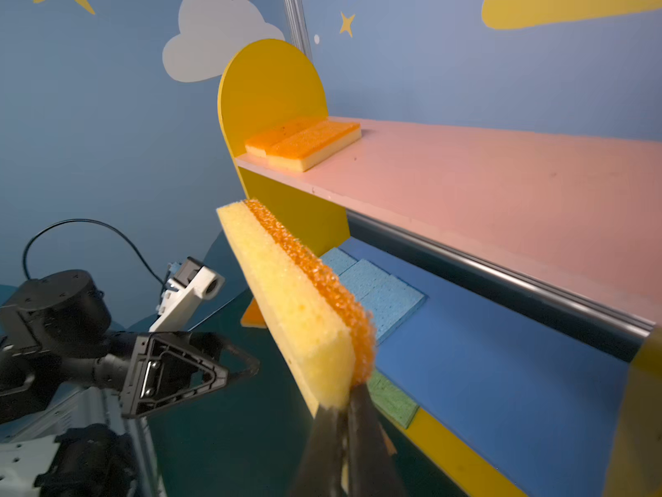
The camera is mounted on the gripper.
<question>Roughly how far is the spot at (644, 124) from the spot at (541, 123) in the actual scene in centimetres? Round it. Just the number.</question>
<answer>12</answer>
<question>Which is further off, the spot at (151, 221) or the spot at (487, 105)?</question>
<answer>spot at (151, 221)</answer>
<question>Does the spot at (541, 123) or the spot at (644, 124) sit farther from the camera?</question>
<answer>spot at (541, 123)</answer>
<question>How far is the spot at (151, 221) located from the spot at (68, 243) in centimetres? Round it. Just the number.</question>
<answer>15</answer>
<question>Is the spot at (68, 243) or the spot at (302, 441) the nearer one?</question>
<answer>spot at (302, 441)</answer>
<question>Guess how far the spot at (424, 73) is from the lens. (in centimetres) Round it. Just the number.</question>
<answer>54</answer>
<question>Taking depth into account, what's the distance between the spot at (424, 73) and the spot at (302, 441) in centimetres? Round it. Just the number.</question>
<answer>68</answer>
